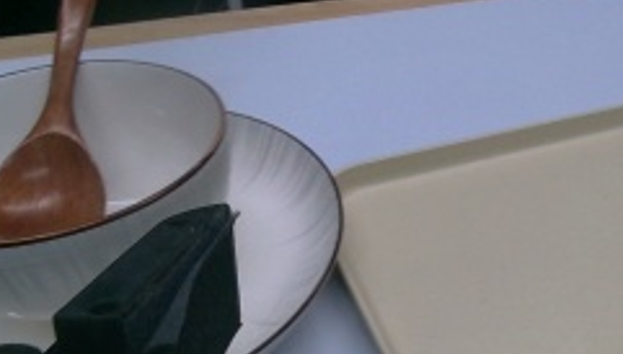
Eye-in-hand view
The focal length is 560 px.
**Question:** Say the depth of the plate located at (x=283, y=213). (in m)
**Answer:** 0.266 m

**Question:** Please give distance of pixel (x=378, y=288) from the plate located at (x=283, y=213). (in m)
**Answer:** 0.057 m

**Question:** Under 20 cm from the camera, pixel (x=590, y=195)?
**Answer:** nope

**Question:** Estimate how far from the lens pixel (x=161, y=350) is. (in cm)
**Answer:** 7.1 cm

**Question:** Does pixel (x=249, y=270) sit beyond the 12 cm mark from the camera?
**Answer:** yep

